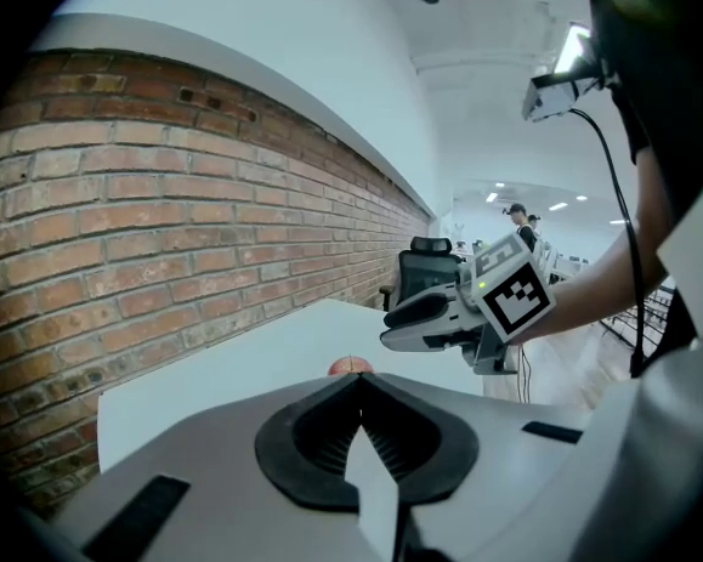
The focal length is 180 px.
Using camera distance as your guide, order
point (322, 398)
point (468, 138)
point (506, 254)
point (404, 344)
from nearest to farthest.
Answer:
1. point (322, 398)
2. point (506, 254)
3. point (404, 344)
4. point (468, 138)

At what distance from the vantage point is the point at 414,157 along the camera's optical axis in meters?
1.18

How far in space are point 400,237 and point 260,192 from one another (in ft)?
4.14

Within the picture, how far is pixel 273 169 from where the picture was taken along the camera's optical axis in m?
0.47

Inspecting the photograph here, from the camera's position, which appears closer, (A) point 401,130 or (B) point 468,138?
(A) point 401,130

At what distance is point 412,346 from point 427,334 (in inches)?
0.85

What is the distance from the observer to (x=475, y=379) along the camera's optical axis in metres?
0.30

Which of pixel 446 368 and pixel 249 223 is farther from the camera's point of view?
pixel 249 223

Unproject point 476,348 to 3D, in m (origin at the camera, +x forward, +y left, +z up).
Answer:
(0.159, -0.129, -0.070)

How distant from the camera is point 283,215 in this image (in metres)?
0.54

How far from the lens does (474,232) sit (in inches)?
148.55

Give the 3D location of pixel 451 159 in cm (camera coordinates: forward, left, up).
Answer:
(234.1, -151.2, 191.0)

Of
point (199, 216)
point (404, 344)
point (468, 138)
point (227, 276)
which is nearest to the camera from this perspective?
point (404, 344)

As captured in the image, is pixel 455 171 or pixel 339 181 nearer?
pixel 339 181

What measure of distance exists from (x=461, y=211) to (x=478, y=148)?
1973mm

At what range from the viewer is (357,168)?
0.83m

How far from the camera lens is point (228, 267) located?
420 millimetres

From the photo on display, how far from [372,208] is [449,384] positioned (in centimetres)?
96.2

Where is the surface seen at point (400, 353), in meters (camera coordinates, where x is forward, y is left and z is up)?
(0.404, -0.114, -0.172)

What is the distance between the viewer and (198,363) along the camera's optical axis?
1.075ft

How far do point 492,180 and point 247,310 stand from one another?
3.35 m

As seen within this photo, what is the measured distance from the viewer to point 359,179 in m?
0.87

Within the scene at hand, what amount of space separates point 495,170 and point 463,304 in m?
3.25
